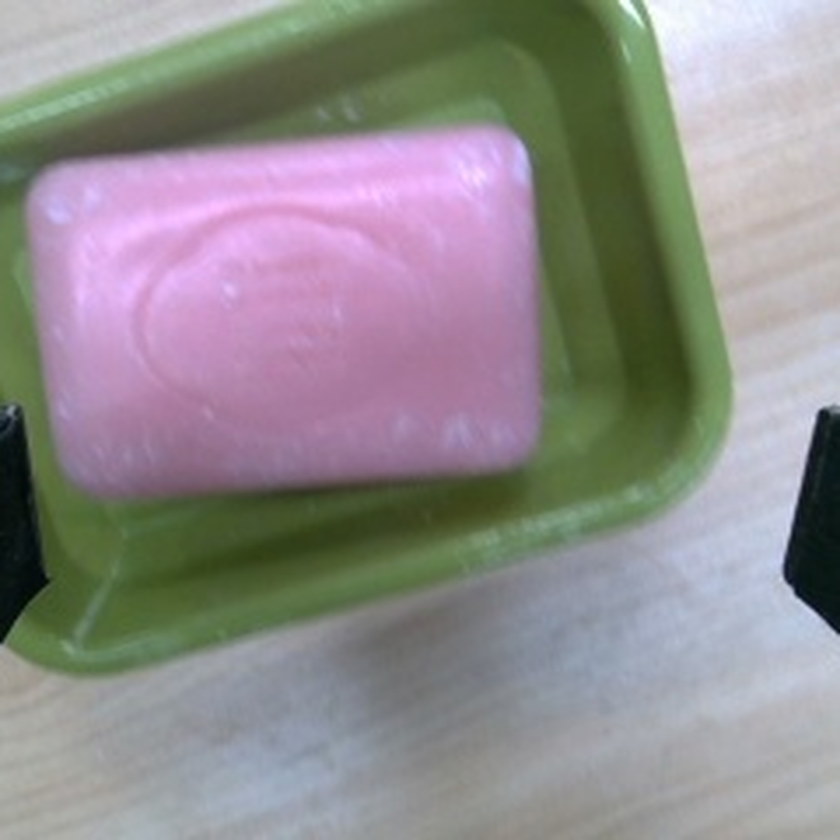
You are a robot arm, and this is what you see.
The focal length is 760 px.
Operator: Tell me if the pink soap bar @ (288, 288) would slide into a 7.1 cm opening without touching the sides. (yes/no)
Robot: Yes.
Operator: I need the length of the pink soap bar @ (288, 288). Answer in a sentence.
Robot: I'd guess 7.1 cm.
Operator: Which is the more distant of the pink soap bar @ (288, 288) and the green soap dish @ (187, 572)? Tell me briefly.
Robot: Looks like the green soap dish.
